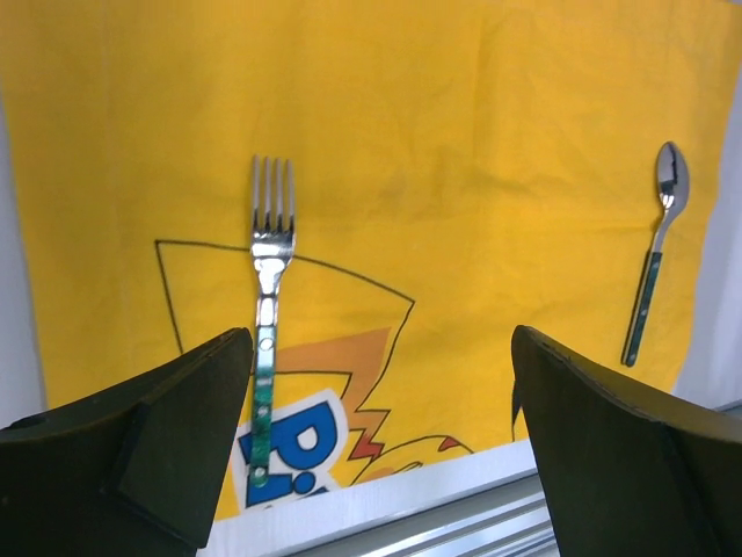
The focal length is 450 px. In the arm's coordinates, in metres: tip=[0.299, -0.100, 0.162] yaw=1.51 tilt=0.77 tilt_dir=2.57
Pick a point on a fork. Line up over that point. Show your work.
Fork: at (274, 238)
Spot straight below the gripper: (284, 268)
Error right in the image ≈ -0.005 m
Error up in the image ≈ 0.018 m
Image right, in the arm's axes = (cos(yaw), sin(yaw)) = (cos(1.51), sin(1.51)) = (0.061, 0.998)
Image up, in the arm's axes = (-sin(yaw), cos(yaw)) = (-0.998, 0.061)
Move = error right × image right + error up × image up = -0.005 × (0.061, 0.998) + 0.018 × (-0.998, 0.061) = (-0.018, -0.004) m
New position = tip + move = (0.299, -0.100) + (-0.018, -0.004) = (0.281, -0.104) m
Length of the move = √((-0.018)² + (-0.004)²) = 0.018 m
Lined up before the move (within 0.02 m)? 0.018 < 0.02, so yes
